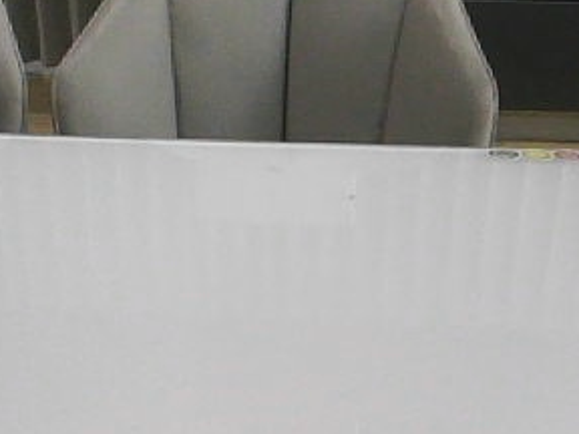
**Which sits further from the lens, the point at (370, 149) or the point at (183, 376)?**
the point at (370, 149)

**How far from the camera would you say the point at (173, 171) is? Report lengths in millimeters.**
804 mm

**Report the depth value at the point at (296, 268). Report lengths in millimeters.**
635 mm

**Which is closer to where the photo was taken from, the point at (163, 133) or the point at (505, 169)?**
the point at (505, 169)

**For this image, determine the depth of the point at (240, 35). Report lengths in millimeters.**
1160 mm

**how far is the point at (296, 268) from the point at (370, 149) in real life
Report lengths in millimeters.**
257 mm

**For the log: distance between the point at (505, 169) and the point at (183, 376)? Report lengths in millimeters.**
410 mm

